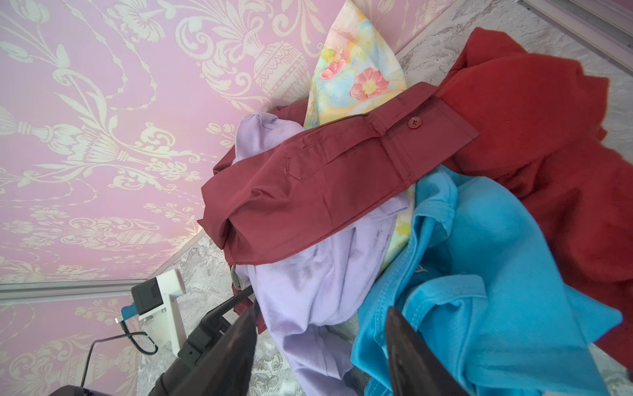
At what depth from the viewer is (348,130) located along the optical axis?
228mm

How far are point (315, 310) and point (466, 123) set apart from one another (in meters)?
0.235

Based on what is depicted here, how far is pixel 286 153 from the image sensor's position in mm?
233

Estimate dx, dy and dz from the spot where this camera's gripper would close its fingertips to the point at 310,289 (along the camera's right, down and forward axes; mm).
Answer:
(-7, 47, 143)

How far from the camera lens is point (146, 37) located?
0.258 metres

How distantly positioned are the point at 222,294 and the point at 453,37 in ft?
1.962

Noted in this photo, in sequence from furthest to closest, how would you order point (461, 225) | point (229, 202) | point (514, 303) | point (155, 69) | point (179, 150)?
point (179, 150), point (155, 69), point (229, 202), point (461, 225), point (514, 303)

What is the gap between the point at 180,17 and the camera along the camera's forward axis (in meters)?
0.253

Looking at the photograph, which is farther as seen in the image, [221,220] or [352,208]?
[221,220]

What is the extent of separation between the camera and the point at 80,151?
1.135ft

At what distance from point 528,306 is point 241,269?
0.308 metres

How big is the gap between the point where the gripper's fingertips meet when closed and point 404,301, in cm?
10.9

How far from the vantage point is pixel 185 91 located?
0.321 meters

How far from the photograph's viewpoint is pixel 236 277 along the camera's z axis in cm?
34.5

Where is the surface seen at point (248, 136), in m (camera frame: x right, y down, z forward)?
(-0.092, -0.069, 0.291)

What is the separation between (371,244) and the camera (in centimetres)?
21.4

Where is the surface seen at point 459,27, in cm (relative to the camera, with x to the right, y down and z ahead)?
(19.3, -21.0, 30.2)

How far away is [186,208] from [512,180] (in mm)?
601

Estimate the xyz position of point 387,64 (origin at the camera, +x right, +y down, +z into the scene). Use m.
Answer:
(0.095, -0.164, 0.303)

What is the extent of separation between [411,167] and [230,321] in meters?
0.297

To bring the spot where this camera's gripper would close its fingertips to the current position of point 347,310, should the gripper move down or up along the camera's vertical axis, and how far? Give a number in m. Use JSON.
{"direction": "down", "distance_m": 0.072}

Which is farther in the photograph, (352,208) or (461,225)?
(352,208)

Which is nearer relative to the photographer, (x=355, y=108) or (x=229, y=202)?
(x=229, y=202)

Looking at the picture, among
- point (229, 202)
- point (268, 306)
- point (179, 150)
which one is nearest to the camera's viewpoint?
point (229, 202)

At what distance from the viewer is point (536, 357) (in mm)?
113

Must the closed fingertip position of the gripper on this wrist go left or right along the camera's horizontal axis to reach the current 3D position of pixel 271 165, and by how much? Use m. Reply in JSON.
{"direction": "left", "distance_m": 0.047}

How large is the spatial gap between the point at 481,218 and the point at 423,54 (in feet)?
0.876
